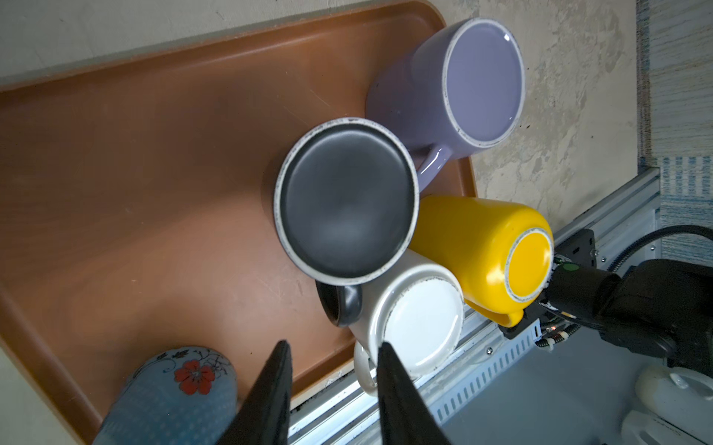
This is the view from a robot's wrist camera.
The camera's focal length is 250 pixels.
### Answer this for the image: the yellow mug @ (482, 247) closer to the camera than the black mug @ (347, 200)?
no

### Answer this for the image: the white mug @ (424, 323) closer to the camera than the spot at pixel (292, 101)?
yes

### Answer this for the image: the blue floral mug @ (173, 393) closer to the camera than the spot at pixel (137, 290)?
yes

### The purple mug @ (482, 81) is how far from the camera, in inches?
6.2 in from the camera.

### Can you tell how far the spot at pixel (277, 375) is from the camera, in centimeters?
Approximately 7.5 cm.

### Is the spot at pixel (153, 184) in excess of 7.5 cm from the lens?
yes

